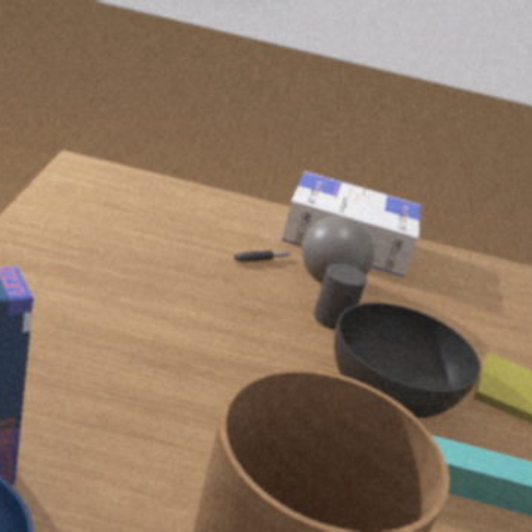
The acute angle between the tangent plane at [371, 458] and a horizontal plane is 89 deg.
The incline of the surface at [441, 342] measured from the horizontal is 77 deg.
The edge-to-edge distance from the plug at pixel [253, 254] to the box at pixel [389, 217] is 2.6 cm.
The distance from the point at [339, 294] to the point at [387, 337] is 4.9 cm.
